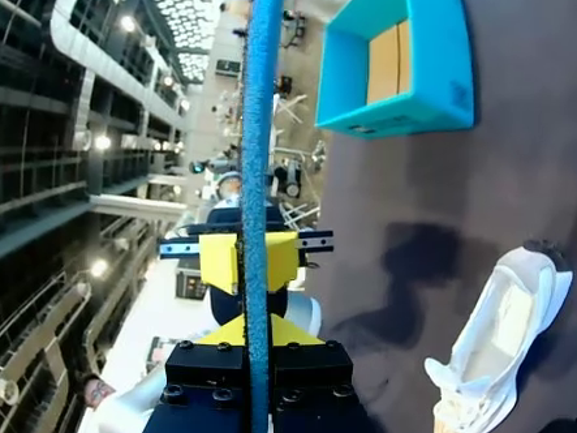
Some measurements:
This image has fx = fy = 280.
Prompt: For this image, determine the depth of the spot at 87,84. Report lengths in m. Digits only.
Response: 4.36

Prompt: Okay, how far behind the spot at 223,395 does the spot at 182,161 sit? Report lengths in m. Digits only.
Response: 6.81

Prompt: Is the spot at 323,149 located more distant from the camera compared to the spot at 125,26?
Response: No

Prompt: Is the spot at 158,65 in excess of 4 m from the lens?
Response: Yes

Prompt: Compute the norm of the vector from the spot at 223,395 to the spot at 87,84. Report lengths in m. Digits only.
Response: 6.84

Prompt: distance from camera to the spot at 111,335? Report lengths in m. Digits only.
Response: 5.57

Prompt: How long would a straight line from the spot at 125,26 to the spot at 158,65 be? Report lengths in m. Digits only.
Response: 1.53

